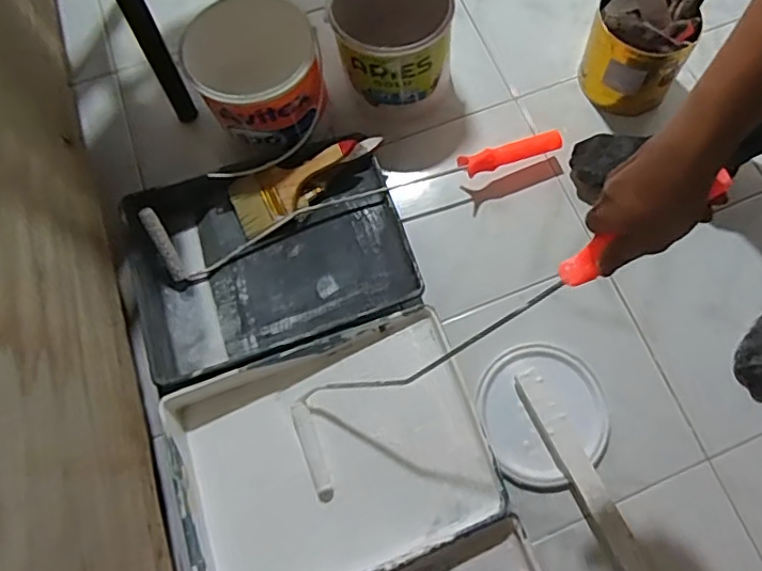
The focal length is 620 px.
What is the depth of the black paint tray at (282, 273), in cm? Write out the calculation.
Edge pixels: (133, 300), (398, 213)
True size ≈ 39.9 cm
Size in pixels = √((398 − 133)² + (300 − 213)²) = 279 px
Depth = focal length × true size ÷ size in pixels = 620 × 39.9 ÷ 279 = 88.7 cm
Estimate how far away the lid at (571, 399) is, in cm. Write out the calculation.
Edge pixels: (542, 343), (542, 492)
True size ≈ 19.7 cm
Size in pixels = 492 − 343 = 149 px
Depth = focal length × true size ÷ size in pixels = 620 × 19.7 ÷ 149 = 82.0 cm
